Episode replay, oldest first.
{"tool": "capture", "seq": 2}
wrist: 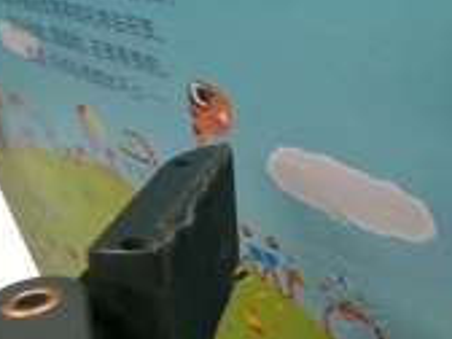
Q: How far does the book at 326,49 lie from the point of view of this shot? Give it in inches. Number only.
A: 3.4
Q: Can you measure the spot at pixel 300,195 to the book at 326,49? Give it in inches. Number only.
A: 1.1
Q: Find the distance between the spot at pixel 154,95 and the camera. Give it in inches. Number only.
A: 5.4
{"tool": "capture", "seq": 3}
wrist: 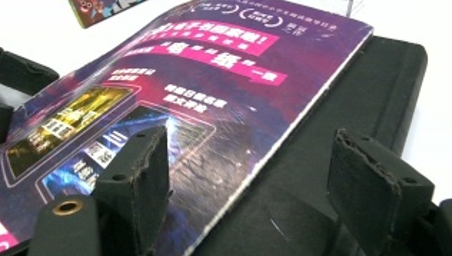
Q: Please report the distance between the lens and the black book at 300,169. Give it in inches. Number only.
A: 5.0
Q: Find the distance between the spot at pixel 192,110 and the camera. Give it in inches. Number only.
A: 5.9
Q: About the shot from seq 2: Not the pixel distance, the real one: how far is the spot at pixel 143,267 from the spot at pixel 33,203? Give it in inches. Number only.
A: 8.4
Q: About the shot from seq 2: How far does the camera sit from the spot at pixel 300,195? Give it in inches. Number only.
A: 4.0
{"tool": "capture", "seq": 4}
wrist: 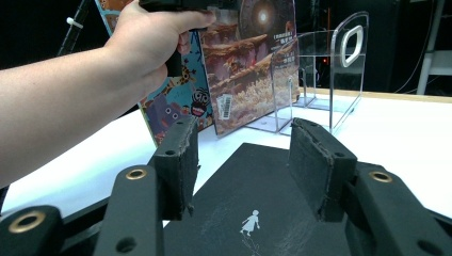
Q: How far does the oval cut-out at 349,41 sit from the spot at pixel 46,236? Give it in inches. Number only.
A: 13.8
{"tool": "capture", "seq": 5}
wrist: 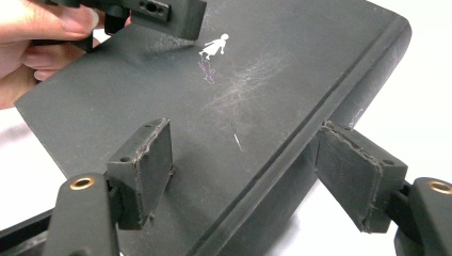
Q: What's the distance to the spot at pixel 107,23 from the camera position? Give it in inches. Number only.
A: 6.6
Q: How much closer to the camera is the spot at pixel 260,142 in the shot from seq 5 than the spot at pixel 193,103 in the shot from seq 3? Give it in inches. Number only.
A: 1.3
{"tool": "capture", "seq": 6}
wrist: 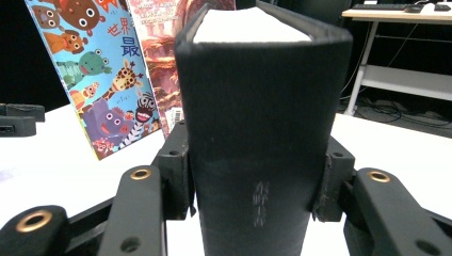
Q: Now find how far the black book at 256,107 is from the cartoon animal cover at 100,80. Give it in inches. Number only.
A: 12.9
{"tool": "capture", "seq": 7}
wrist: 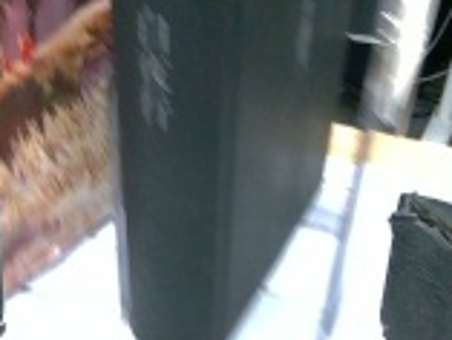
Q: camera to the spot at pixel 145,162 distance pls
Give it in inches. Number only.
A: 8.0
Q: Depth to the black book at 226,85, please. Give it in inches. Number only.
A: 7.4
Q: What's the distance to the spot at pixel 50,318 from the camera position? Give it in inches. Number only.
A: 10.2
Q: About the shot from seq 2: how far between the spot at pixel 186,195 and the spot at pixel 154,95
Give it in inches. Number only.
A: 2.3
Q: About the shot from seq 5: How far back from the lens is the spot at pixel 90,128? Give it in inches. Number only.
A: 5.0
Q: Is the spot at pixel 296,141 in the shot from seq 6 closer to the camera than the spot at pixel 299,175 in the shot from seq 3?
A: Yes
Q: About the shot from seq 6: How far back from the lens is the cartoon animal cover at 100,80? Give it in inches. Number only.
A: 12.7
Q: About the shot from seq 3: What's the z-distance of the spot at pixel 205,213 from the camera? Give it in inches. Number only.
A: 4.6
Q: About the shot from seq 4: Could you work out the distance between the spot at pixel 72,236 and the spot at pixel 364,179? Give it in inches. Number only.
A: 3.2
